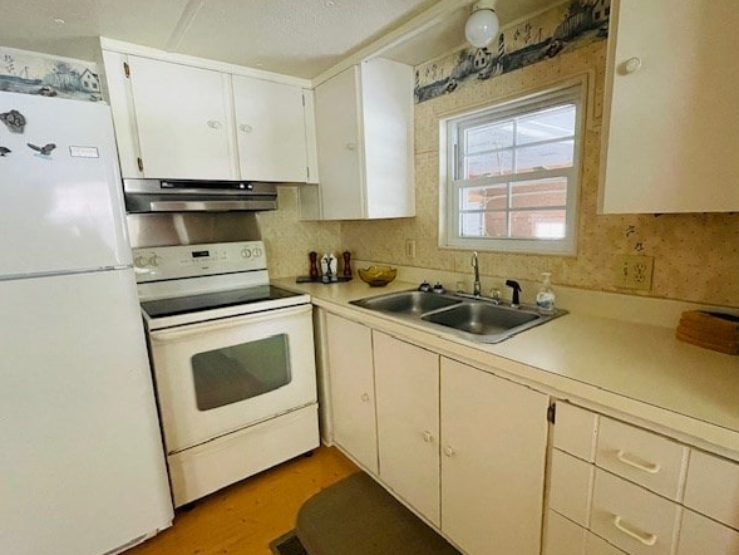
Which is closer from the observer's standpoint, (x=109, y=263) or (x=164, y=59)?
(x=109, y=263)

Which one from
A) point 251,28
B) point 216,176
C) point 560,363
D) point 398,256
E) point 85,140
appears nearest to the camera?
point 560,363

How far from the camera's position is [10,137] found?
3.92 ft

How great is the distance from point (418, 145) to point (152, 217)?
153 centimetres

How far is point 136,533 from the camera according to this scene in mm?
1536

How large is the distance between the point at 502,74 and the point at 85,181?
1.72m

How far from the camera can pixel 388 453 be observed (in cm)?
169

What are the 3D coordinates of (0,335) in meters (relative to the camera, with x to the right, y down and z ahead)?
(-1.19, 0.19, 1.23)

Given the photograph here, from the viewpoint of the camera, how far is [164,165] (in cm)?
183

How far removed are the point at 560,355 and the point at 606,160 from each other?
22.6 inches

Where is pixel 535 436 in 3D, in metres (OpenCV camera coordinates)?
(0.47, 0.45, 1.04)

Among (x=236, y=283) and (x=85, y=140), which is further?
(x=236, y=283)

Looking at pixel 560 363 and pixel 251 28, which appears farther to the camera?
pixel 251 28

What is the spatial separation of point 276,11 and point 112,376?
5.00 feet

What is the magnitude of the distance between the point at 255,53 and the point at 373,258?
1.31m

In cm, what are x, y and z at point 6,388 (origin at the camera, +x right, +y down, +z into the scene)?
(-120, 37, 126)

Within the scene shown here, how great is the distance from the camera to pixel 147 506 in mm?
1553

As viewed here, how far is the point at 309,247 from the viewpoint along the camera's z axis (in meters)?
2.68

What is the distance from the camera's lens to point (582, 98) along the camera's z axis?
1.44 meters

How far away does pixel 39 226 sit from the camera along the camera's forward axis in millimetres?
1253

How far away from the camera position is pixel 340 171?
2.16 meters

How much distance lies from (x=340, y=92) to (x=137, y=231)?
1.32 metres

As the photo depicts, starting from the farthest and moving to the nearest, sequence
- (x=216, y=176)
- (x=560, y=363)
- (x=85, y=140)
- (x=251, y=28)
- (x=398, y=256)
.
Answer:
(x=398, y=256)
(x=216, y=176)
(x=251, y=28)
(x=85, y=140)
(x=560, y=363)
